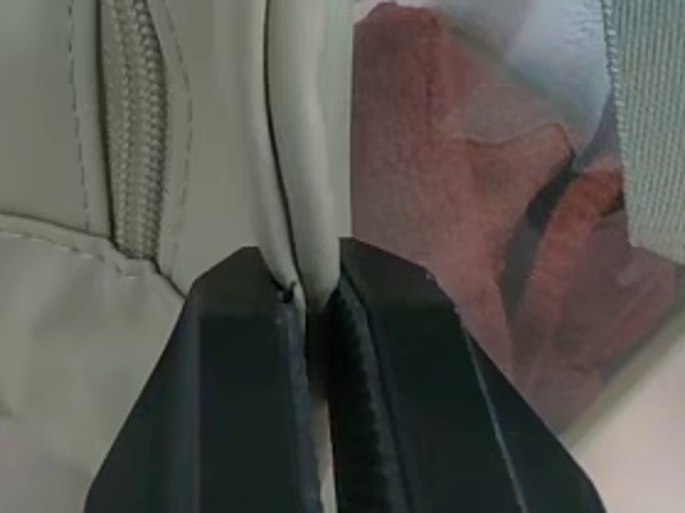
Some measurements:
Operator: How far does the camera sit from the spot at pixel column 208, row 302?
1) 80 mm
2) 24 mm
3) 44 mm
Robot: 1)
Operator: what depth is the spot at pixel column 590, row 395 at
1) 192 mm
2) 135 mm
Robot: 1)
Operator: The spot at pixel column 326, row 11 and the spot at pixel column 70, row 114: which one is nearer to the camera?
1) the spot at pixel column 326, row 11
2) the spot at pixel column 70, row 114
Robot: 1)
